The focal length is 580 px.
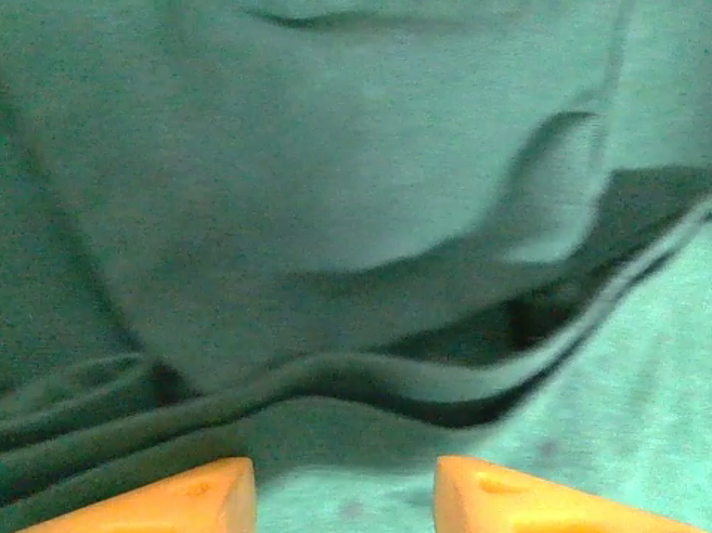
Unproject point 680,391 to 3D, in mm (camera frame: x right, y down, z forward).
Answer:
(85, 33, 153)

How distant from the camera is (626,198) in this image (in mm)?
145

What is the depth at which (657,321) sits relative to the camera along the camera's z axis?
5.80 inches

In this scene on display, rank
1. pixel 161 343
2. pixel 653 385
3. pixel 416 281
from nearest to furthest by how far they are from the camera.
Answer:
pixel 161 343
pixel 416 281
pixel 653 385

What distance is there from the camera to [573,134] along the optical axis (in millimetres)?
135

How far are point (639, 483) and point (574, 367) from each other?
4.2cm

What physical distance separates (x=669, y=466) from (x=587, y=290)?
0.06 metres

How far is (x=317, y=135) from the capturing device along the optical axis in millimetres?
111

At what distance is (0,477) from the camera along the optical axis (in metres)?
0.07

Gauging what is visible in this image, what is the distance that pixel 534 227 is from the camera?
0.13 meters

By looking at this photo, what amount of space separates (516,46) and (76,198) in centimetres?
9.6

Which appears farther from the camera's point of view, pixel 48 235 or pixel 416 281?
pixel 416 281

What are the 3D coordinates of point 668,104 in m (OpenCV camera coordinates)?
(0.080, -0.042, 0.151)

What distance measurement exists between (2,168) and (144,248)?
0.080 ft

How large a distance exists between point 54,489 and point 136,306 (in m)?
0.03

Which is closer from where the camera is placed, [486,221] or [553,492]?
[553,492]

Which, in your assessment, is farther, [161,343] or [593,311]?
[593,311]

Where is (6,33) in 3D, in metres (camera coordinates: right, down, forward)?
(-0.053, -0.035, 0.085)

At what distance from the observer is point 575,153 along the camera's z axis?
5.34 inches

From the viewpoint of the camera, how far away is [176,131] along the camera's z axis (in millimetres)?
99

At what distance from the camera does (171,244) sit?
0.10m

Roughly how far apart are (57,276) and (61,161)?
0.02m

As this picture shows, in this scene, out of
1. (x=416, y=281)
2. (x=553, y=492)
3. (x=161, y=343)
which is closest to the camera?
(x=553, y=492)
